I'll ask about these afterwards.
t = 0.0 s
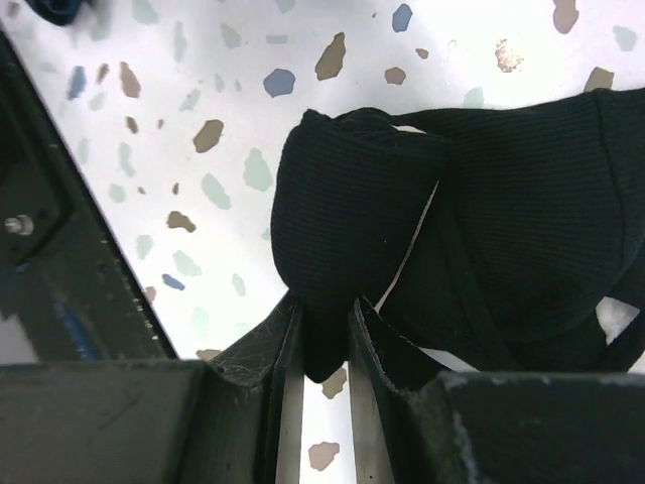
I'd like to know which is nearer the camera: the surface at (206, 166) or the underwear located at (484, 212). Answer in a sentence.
Between the surface at (206, 166) and the underwear located at (484, 212), the lens is nearest to the underwear located at (484, 212).

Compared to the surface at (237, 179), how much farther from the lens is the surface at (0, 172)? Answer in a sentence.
Relative to the surface at (237, 179), the surface at (0, 172) is further back by 6.3 cm.

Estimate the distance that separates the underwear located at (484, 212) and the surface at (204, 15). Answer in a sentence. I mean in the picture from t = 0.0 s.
The surface at (204, 15) lies at a distance from the underwear located at (484, 212) of about 15.6 cm.

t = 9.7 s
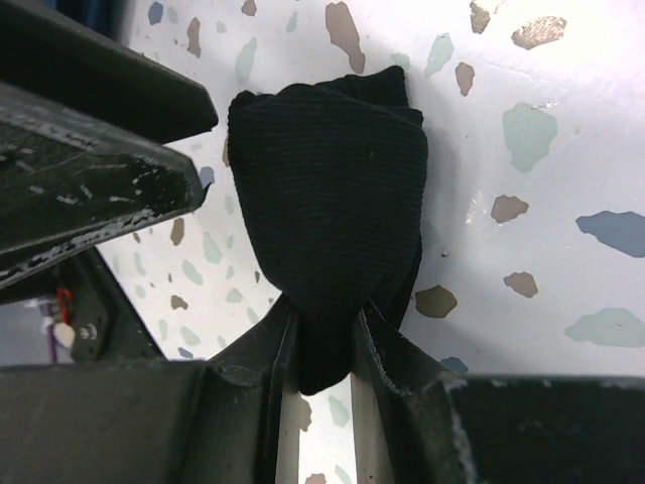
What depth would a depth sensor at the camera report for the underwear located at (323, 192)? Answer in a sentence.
In camera coordinates, the underwear located at (323, 192) has a depth of 10.9 cm.

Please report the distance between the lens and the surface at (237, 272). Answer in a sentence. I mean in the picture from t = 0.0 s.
The estimated depth of the surface at (237, 272) from the camera is 19.6 cm.

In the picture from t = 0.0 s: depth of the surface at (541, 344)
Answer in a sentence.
The range from the camera to the surface at (541, 344) is 13.5 cm.

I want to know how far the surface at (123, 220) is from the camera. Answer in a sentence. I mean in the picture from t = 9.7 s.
The surface at (123, 220) sits 8.5 cm from the camera.

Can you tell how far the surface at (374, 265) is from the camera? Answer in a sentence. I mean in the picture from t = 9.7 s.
The photo places the surface at (374, 265) at a depth of 11.6 cm.

